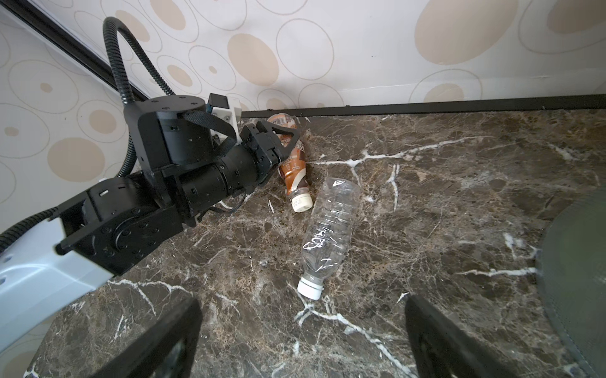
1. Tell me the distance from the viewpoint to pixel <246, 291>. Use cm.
33.7
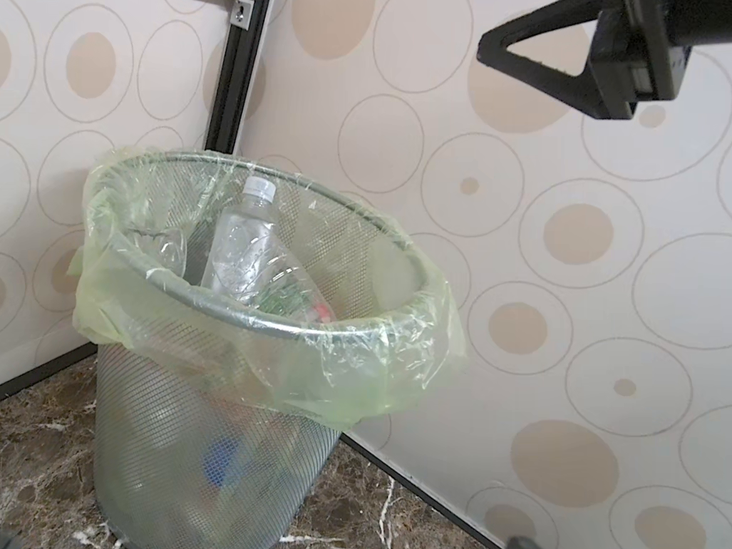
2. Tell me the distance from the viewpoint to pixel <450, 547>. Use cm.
55.0
